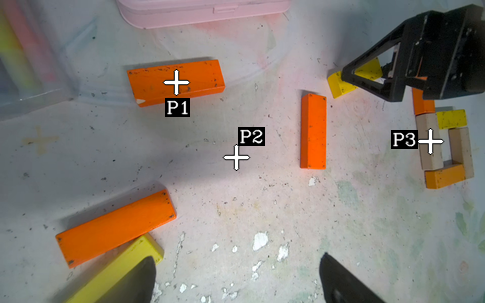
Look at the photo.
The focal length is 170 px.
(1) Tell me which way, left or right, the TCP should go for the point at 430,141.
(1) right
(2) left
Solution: (1) right
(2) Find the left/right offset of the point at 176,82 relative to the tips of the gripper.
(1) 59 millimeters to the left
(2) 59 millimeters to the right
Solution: (1) 59 millimeters to the left
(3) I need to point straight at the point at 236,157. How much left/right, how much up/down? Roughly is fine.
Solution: 0 millimeters to the left, then 4 millimeters up.
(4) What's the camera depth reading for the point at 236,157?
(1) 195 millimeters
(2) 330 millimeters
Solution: (1) 195 millimeters
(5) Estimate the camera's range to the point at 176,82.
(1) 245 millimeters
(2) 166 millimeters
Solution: (2) 166 millimeters
